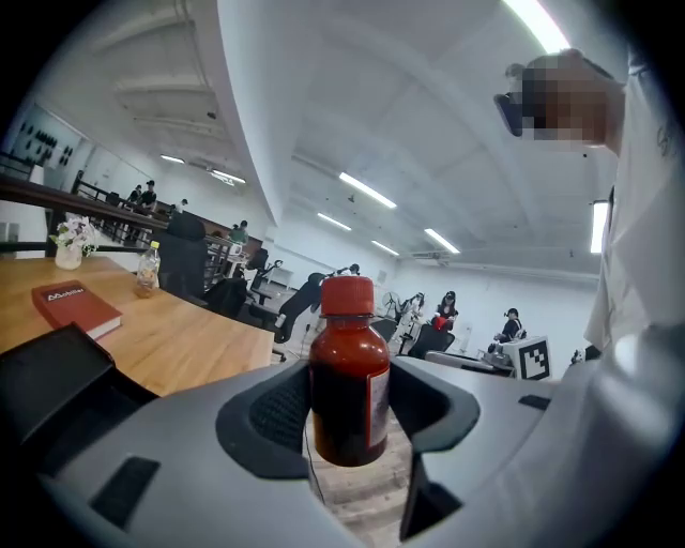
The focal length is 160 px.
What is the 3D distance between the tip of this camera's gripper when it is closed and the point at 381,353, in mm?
25

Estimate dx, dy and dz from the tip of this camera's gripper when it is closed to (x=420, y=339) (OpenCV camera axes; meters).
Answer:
(1.181, 0.911, 2.213)

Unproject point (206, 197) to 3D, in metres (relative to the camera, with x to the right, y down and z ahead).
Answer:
(-4.373, -2.572, 3.886)

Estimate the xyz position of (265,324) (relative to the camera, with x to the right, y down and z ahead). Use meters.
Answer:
(-0.654, 0.388, 1.250)

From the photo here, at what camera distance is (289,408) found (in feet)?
0.23

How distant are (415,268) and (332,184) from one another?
4405 mm

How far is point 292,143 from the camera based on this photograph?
2.67 metres

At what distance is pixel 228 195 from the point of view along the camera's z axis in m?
4.30

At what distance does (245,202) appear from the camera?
4.67m

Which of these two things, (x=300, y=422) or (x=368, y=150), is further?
(x=368, y=150)

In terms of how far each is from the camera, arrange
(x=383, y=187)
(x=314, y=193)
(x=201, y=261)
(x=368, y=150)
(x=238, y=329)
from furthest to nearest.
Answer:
(x=314, y=193), (x=383, y=187), (x=368, y=150), (x=201, y=261), (x=238, y=329)

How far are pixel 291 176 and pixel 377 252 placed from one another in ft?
13.31

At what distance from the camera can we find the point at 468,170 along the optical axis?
2120 mm

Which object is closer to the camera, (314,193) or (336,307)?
(336,307)

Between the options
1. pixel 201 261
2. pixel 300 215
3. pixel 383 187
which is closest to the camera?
pixel 201 261

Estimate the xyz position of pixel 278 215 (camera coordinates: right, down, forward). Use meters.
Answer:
(-2.125, -2.045, 4.853)

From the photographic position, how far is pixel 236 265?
2.67 m

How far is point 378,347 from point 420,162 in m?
3.45

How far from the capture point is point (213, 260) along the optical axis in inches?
92.58

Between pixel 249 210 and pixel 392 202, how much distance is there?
4629 mm

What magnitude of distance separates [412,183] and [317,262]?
13.186 feet

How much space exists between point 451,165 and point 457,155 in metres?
0.23

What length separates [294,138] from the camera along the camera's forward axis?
8.427 feet

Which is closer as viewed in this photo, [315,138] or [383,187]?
[315,138]

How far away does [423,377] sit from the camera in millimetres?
72

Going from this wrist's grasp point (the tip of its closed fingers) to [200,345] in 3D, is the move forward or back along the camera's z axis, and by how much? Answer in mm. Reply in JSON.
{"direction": "forward", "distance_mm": 254}

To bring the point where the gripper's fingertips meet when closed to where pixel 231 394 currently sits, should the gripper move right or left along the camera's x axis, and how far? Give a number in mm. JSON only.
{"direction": "left", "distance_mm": 55}
